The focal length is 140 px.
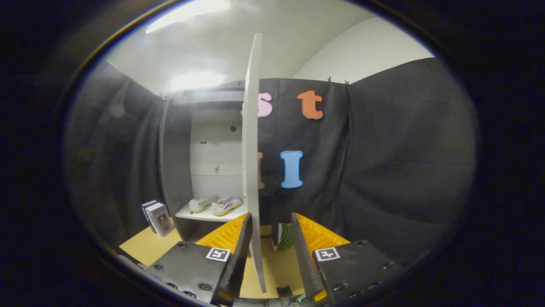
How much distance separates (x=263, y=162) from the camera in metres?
1.103

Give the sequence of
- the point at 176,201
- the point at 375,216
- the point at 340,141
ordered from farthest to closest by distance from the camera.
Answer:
the point at 340,141
the point at 375,216
the point at 176,201

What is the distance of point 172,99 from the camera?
467mm

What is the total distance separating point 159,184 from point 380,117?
5.759 ft

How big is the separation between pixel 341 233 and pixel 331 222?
156 millimetres

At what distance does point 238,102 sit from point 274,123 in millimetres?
484

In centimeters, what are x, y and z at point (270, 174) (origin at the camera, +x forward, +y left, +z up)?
(110.2, 4.7, -14.1)

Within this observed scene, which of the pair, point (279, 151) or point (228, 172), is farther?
point (279, 151)

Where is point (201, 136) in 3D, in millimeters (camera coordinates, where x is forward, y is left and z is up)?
(735, 443, 152)

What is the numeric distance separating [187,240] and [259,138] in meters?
0.966

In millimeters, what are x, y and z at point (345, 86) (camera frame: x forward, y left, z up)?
(991, -631, 757)

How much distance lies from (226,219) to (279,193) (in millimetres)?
649

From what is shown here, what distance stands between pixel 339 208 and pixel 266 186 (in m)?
0.664

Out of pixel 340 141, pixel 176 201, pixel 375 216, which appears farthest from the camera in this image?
pixel 340 141

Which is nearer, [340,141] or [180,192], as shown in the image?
[180,192]

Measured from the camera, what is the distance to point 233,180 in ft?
2.512

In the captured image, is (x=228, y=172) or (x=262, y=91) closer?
(x=228, y=172)

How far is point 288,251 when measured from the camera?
61.0cm

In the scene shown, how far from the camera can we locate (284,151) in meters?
1.093

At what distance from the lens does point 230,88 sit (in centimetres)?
62.4

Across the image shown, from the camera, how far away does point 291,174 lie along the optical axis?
1087 millimetres

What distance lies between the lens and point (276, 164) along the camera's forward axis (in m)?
1.099

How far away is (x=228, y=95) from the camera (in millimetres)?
619
